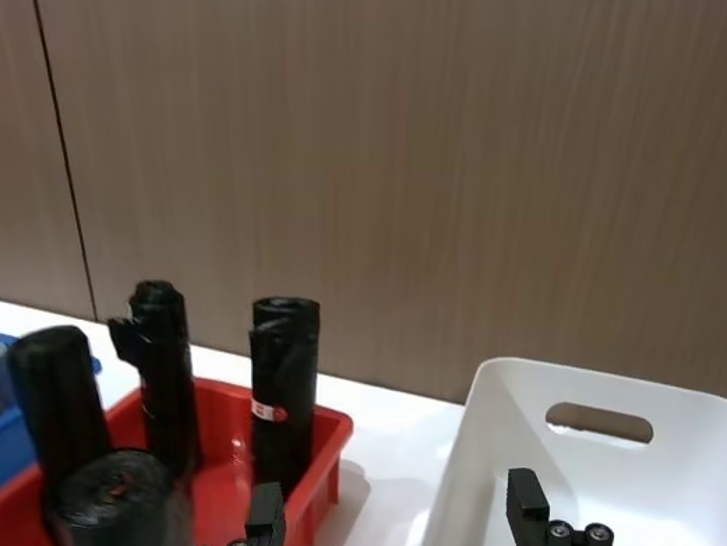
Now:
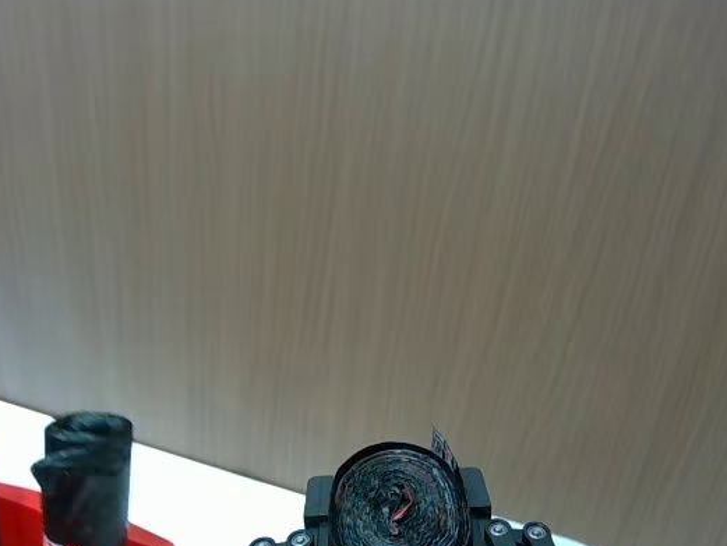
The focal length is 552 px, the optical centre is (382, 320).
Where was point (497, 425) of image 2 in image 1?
[618, 313]
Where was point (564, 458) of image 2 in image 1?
[684, 340]
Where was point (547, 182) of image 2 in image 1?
[665, 73]
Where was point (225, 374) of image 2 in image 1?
[357, 291]
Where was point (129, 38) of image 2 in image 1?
out of view
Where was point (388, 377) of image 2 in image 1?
[512, 278]
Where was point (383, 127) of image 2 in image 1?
[506, 40]
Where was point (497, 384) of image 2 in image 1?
[617, 274]
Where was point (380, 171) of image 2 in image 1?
[504, 81]
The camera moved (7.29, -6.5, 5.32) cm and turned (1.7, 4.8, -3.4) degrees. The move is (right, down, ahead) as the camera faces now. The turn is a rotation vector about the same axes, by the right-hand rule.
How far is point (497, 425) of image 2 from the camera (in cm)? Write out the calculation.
Same point in image 1: (618, 313)
Lens distortion: small
Without the rotation = (618, 313) rotated by (-1.7, -4.8, 3.4) degrees = (565, 342)
Shift in y = 342 − 425 = -83 px
Pixels from centre = 342 − 320 = 22 px
Depth = (focal length × move down − pixels from centre × move ahead) / shift = (552 × (-6.5) − 22 × 5.32) / (-83) = (-3588 − 117.04) / (-83) = -3705.04 / (-83) = 44.6 cm
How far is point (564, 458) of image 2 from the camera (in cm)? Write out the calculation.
Same point in image 1: (684, 340)
Lens distortion: small
Without the rotation = (684, 340) rotated by (-1.7, -4.8, 3.4) degrees = (625, 371)
Shift in y = 371 − 458 = -87 px
Pixels from centre = 371 − 320 = 51 px
Depth = (focal length × move down − pixels from centre × move ahead) / shift = (552 × (-6.5) − 51 × 5.32) / (-87) = (-3588 − 271.32) / (-87) = -3859.32 / (-87) = 44.4 cm
